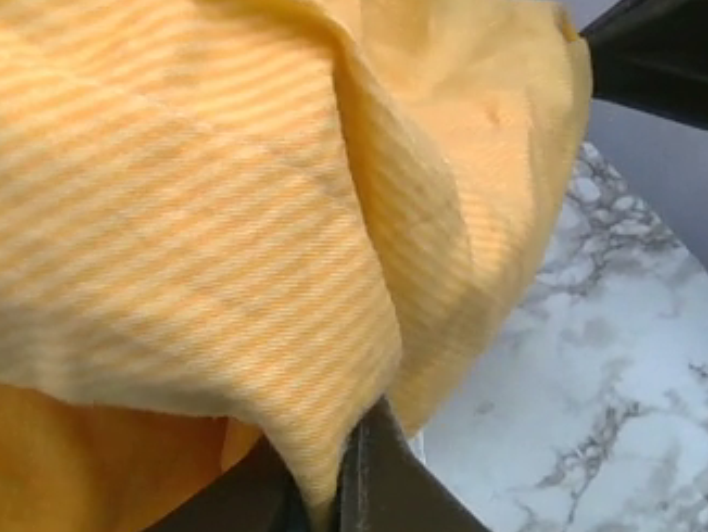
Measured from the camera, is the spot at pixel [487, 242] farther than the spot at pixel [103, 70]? yes
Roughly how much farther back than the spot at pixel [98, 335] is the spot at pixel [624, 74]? The spot at pixel [624, 74] is farther by 10.6in.
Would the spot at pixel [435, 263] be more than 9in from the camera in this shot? no
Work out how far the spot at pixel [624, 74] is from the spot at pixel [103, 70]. Estimated: 12.0in.
